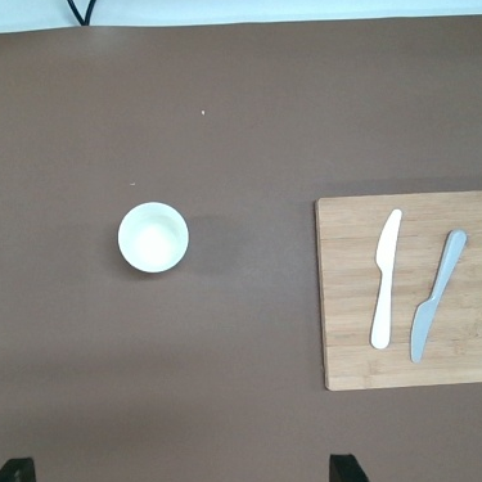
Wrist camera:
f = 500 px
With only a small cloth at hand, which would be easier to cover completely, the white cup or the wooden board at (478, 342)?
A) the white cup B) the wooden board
A
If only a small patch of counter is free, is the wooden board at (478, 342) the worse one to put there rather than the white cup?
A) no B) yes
B
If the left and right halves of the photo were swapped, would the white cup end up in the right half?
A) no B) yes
B
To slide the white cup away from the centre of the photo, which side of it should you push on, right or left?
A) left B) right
B
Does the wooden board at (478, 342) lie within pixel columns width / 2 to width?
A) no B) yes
B
